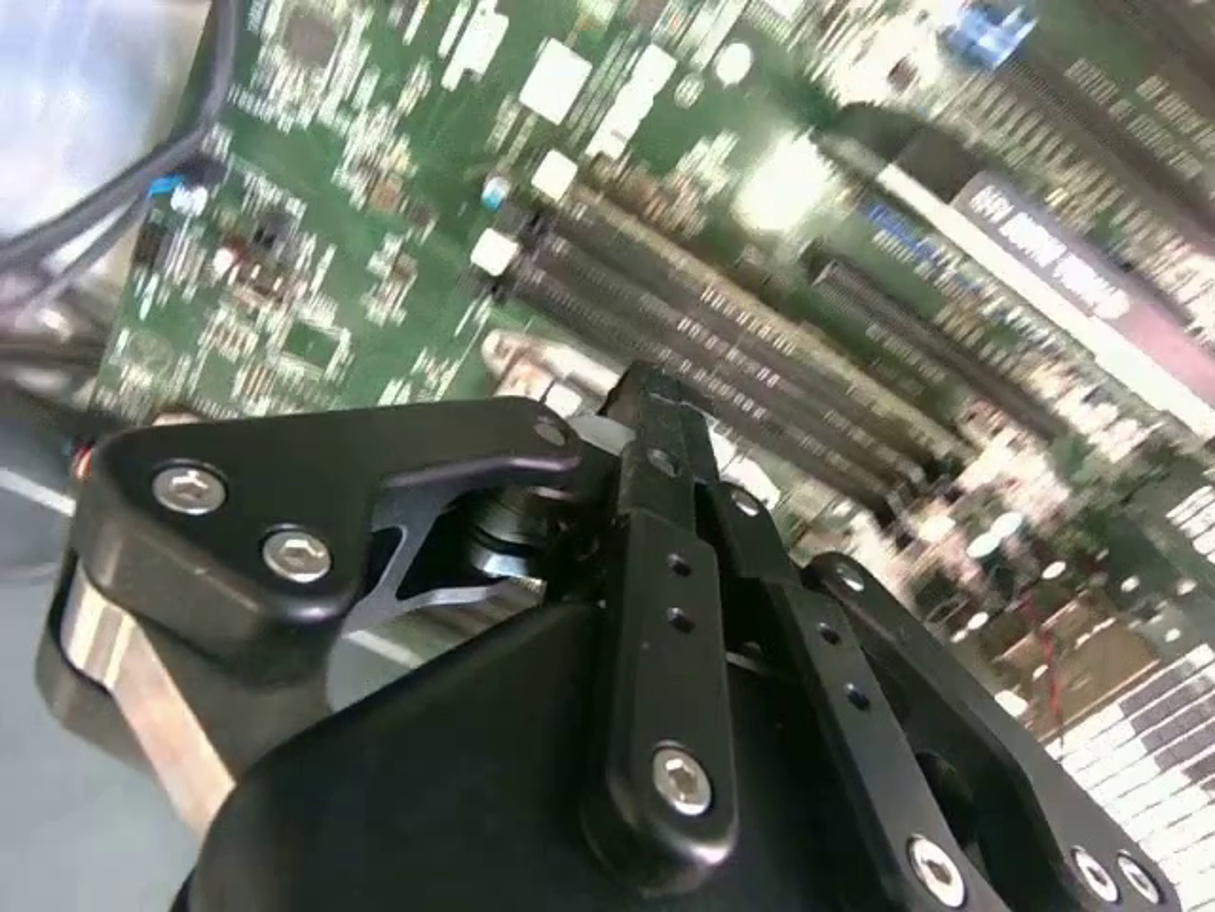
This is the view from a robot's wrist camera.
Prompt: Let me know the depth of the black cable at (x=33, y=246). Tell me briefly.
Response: The camera is 15.1 centimetres from the black cable at (x=33, y=246).

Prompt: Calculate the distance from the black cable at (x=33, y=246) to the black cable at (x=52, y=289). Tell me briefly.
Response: Around 0.9 centimetres.

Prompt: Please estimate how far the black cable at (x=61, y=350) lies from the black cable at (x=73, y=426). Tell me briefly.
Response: I'd say 3.2 centimetres.

